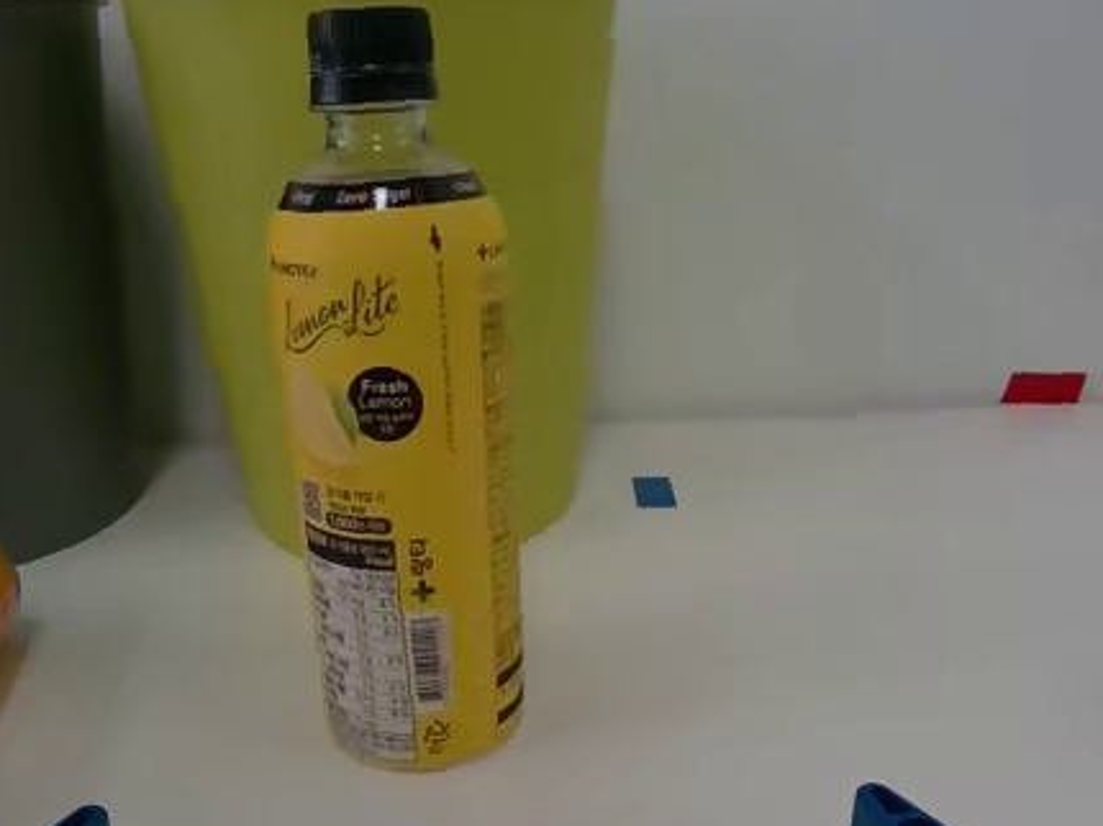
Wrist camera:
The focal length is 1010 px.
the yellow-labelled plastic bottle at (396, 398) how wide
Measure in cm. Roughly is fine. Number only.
6
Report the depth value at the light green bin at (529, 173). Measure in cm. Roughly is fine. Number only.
37
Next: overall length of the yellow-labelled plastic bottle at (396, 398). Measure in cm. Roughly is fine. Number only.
20
